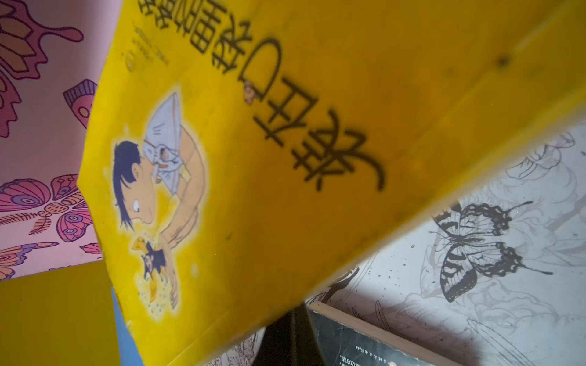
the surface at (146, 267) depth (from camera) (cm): 12.5
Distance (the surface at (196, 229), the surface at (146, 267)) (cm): 6.0
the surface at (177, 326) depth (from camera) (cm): 10.6
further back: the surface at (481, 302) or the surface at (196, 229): surface at (481, 302)
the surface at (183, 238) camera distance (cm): 10.1
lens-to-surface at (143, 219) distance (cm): 12.5
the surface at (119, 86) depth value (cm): 13.0
